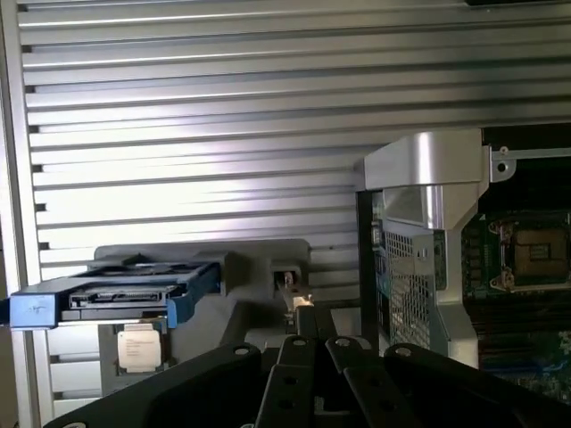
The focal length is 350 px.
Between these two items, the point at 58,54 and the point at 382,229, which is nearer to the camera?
the point at 382,229

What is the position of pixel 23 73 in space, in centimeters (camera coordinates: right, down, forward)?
(-26.5, -14.7, 35.2)

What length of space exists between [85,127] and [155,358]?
0.244 metres

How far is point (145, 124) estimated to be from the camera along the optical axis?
1.168ft

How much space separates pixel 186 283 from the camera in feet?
0.755

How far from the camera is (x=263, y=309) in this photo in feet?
1.178

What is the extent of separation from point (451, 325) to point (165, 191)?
11.20 inches

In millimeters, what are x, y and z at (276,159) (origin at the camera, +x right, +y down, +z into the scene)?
(-9, -60, 359)

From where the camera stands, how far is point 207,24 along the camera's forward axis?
0.352 metres

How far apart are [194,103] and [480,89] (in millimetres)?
294

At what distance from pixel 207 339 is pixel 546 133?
0.329 meters

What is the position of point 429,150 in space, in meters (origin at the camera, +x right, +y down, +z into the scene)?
(0.080, -0.037, 0.193)

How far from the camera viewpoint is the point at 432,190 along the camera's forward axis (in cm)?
19.9

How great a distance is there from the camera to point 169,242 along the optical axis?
360 mm

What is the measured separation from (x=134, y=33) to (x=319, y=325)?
0.358 meters

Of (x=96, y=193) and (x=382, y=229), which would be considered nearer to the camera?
(x=382, y=229)

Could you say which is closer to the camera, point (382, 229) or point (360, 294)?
point (382, 229)

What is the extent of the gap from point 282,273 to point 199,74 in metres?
0.216

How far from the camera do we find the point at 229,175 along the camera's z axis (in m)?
0.360

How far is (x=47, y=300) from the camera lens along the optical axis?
0.202 meters

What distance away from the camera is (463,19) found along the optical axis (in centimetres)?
35.5
